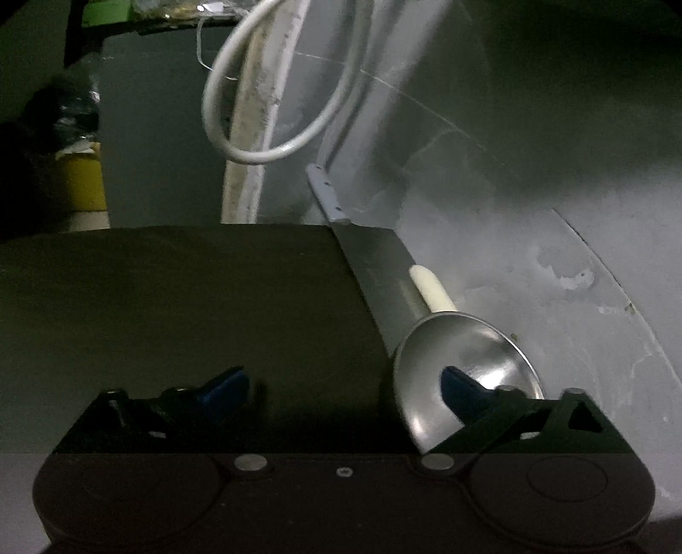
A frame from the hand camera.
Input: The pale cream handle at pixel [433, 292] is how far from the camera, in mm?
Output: The camera is 274 millimetres from the pale cream handle at pixel [433, 292].
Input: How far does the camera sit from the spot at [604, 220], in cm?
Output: 14.6 centimetres.
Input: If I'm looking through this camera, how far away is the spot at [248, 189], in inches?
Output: It's about 20.8 inches away.
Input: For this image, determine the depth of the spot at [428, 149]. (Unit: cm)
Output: That's 28.4 centimetres.
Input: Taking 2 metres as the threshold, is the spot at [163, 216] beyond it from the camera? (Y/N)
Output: N
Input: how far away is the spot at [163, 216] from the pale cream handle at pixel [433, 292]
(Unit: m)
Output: That's roughly 0.899 metres.
